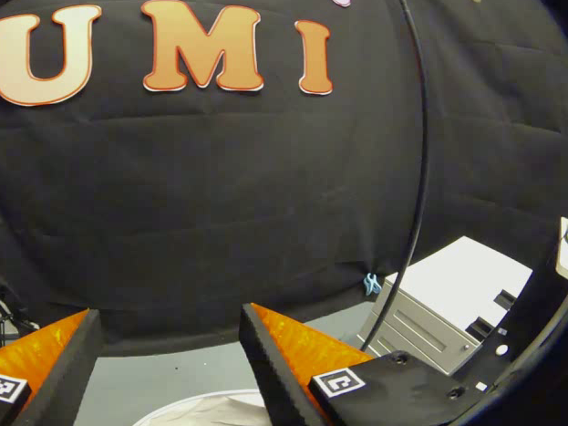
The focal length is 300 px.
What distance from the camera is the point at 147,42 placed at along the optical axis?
541 mm

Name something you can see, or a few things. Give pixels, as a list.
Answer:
- thin black rail [425, 125]

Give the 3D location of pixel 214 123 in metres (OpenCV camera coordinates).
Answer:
(-0.178, -0.275, 0.741)

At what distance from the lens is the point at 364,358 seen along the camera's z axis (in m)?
0.096

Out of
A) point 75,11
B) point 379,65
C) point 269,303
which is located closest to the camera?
point 75,11

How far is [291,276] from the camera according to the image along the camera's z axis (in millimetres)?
1172

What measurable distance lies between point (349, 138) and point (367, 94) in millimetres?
194

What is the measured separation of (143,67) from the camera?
0.567m

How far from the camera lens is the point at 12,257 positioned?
1.961 feet

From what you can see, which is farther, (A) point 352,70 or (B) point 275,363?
(A) point 352,70

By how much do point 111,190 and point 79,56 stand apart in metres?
0.418

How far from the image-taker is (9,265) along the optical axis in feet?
1.963

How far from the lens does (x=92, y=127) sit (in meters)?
0.570

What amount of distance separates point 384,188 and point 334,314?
0.697 meters

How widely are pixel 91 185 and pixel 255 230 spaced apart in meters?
0.555

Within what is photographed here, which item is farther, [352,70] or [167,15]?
[352,70]

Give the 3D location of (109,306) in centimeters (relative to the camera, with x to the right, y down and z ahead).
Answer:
(-57.6, 40.4, 85.4)

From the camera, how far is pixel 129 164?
0.664m
